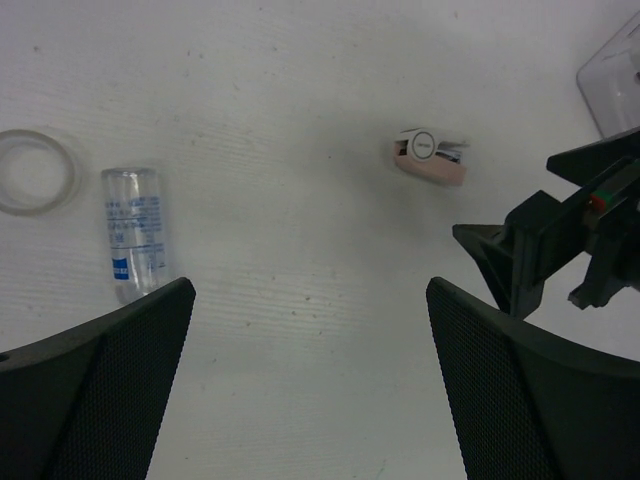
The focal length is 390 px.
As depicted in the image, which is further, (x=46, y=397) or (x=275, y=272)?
(x=275, y=272)

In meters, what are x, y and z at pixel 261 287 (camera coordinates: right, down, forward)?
(-0.049, 0.034, 0.298)

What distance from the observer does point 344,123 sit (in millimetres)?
305

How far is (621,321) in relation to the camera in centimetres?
45.6

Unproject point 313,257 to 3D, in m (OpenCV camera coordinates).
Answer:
(-0.010, 0.011, 0.310)

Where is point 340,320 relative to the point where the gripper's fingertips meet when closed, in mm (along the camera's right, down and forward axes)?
(20, 40, 177)

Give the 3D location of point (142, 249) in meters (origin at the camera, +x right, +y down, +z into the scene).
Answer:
(-0.115, 0.004, 0.243)

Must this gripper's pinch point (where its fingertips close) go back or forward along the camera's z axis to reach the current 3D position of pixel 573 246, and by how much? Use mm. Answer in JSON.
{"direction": "forward", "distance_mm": 44}

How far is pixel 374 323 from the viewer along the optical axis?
0.337 metres

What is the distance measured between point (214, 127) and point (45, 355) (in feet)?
0.718

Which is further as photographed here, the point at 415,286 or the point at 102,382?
the point at 415,286

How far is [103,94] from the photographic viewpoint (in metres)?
0.246

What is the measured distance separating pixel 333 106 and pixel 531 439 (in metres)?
0.269

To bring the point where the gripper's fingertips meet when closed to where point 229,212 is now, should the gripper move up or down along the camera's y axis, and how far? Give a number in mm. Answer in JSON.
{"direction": "up", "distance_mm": 47}

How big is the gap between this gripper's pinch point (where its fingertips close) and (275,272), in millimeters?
155

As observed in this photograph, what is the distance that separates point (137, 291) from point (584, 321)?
454 mm

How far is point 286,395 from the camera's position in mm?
316

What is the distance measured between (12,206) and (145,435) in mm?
202

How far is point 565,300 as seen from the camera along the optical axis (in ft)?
1.371

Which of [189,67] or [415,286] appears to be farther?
[415,286]

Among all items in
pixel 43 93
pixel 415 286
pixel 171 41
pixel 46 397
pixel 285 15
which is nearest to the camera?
pixel 46 397

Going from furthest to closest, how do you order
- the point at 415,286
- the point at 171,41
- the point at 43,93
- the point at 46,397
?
the point at 415,286, the point at 171,41, the point at 43,93, the point at 46,397

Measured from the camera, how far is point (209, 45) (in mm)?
264

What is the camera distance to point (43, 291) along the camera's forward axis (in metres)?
0.247

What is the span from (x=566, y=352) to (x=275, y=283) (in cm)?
23.8

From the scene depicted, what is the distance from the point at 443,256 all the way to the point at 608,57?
0.243m

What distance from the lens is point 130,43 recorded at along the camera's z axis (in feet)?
0.813
